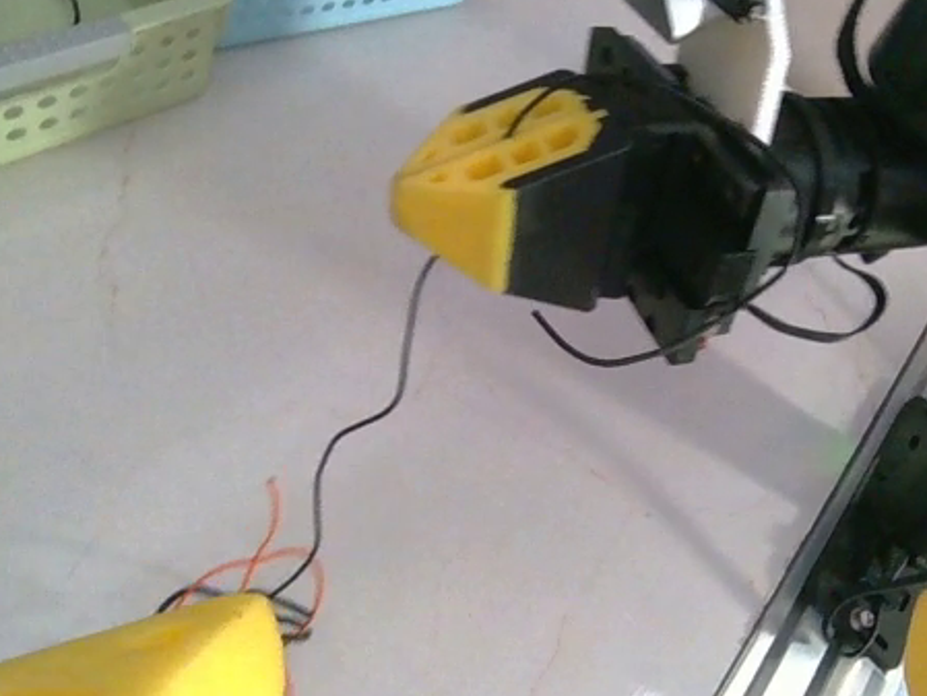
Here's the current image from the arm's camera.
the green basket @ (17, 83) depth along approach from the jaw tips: 0.266 m.
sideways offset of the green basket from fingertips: Left: 0.232 m.
